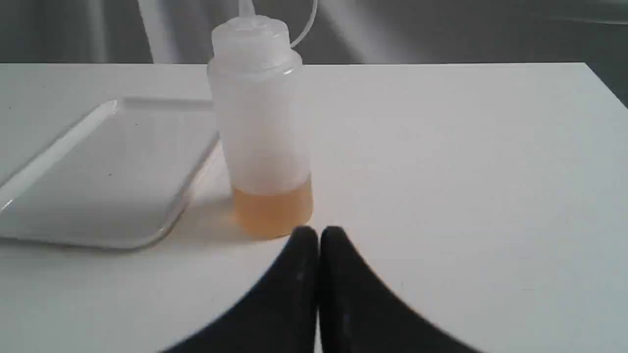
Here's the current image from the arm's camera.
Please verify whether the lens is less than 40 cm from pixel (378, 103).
No
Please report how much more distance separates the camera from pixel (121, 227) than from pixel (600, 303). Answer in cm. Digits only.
7.2
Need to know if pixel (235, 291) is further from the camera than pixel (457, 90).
No
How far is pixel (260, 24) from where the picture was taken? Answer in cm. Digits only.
30.2
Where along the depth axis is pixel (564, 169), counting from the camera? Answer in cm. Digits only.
44.5
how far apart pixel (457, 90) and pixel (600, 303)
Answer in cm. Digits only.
34.0
